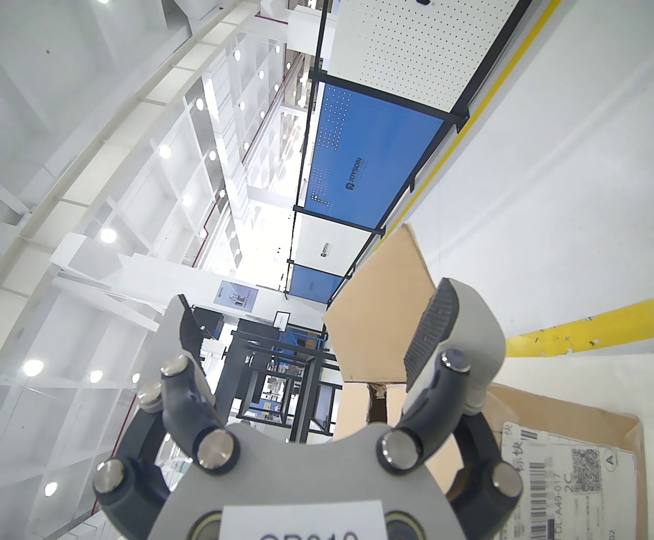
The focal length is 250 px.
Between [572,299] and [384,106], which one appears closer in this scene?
[572,299]

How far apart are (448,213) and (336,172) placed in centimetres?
123.6

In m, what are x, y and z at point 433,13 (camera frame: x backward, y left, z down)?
(-1.315, -0.654, -1.518)

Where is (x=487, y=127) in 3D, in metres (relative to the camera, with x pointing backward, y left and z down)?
(-1.500, -1.053, -0.913)

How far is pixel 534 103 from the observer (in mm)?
1127

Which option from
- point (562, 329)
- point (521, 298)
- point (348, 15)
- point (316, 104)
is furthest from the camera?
point (316, 104)

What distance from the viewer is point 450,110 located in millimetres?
1806

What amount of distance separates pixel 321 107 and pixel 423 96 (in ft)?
2.584

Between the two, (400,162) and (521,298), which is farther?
(400,162)

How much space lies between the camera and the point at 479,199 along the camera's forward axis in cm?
142.8

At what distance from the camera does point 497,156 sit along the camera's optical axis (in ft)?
4.414

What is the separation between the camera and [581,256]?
76.5 cm

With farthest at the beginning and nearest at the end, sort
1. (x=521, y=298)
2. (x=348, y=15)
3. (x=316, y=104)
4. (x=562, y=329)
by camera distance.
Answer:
1. (x=316, y=104)
2. (x=348, y=15)
3. (x=521, y=298)
4. (x=562, y=329)

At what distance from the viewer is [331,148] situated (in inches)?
89.65

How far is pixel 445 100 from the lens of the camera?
1752mm

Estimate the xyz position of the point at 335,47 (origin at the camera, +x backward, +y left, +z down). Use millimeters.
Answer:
(-1583, -93, -1507)

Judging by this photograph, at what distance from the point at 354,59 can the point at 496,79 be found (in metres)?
0.945

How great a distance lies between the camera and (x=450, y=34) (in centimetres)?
139.2

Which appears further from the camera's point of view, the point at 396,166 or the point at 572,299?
the point at 396,166

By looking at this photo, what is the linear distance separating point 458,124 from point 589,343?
1847 millimetres

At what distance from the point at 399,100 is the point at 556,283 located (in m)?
1.661

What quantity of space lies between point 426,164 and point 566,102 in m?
1.459

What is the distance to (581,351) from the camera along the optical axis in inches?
24.79
